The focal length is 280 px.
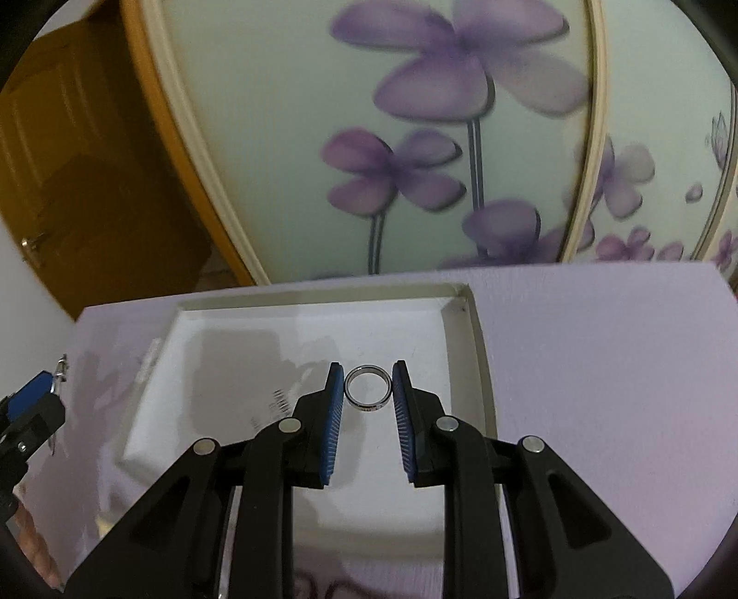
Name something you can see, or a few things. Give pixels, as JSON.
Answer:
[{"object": "ring", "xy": [368, 386]}]

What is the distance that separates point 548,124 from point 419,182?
0.298 meters

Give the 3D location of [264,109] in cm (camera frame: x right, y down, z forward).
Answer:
(-19.3, -35.2, 41.8)

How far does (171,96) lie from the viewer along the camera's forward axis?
352 millimetres

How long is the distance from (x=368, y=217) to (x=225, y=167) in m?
0.337

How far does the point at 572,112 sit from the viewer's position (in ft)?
1.154

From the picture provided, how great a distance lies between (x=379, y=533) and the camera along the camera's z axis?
126 mm

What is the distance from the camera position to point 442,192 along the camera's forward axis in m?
0.539

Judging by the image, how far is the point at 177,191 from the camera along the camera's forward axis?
1.469 m

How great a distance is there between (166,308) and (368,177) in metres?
0.429

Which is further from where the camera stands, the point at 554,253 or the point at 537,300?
the point at 554,253

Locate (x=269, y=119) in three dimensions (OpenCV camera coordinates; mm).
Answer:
(-187, -338, 433)

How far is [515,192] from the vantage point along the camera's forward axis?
0.515 metres

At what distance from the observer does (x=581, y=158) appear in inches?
16.50

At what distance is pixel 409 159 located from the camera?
0.492 meters

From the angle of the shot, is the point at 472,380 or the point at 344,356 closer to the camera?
the point at 472,380

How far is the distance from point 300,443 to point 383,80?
51.4 centimetres

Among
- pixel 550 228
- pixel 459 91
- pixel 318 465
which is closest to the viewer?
pixel 318 465
